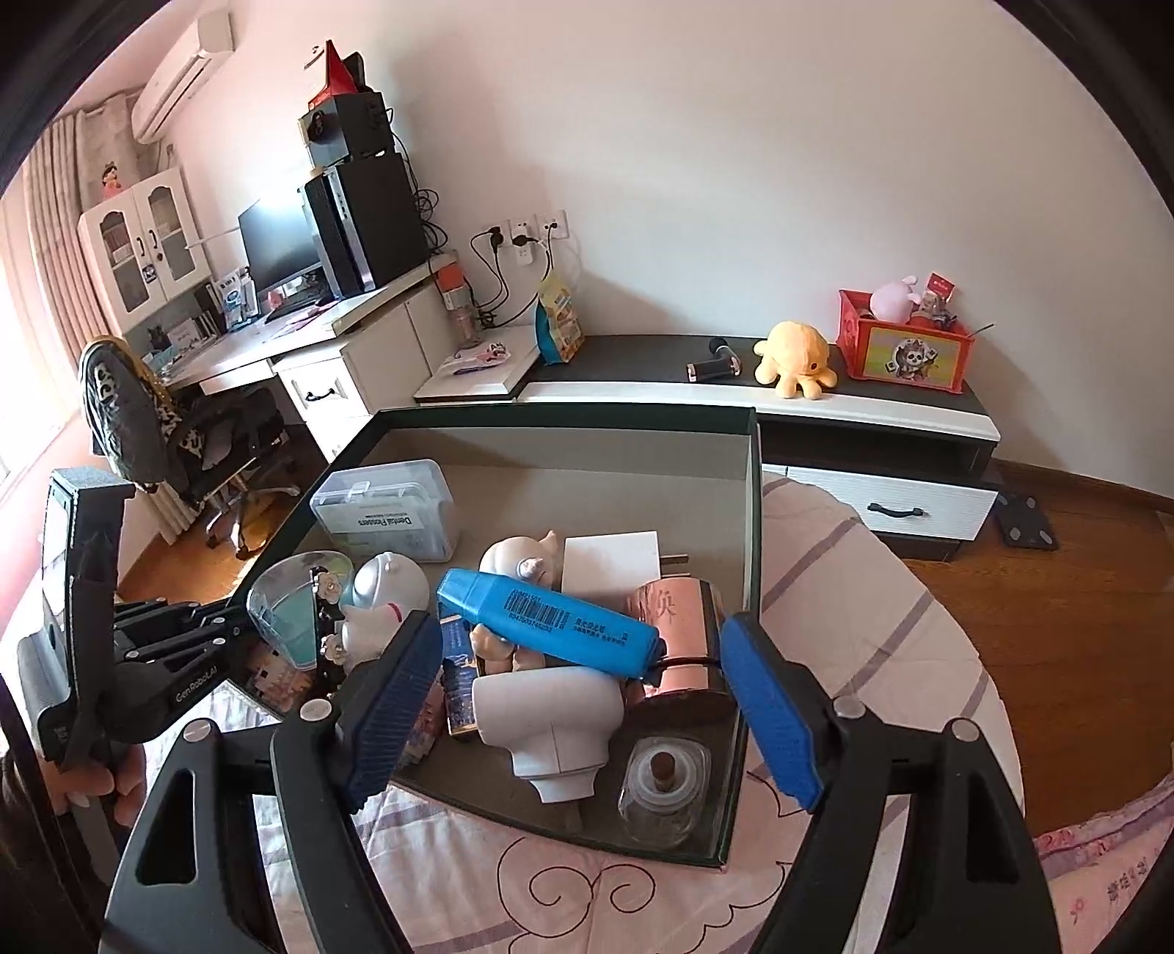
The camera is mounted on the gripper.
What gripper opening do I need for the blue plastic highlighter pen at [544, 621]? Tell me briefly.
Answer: Approximately 2.4 cm.
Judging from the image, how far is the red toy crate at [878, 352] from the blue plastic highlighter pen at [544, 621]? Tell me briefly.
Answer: Around 104.8 cm, point to point.
